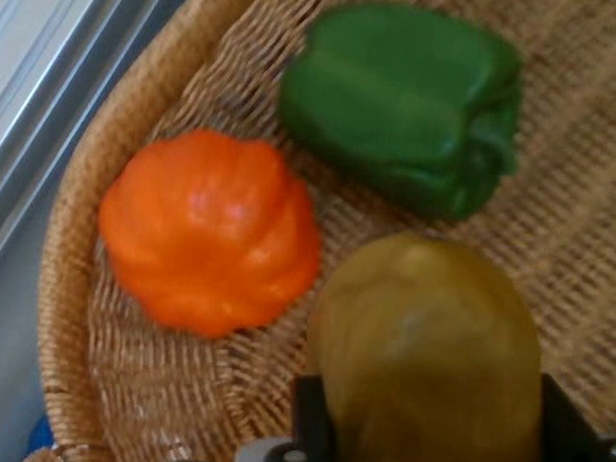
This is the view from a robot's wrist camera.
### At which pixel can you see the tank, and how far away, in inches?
Not visible.

### Find the orange pumpkin and give the pixel.
(209, 227)

### Estimate the camera's range to the spot at (590, 198). Give it in inches.
~13.5 inches.

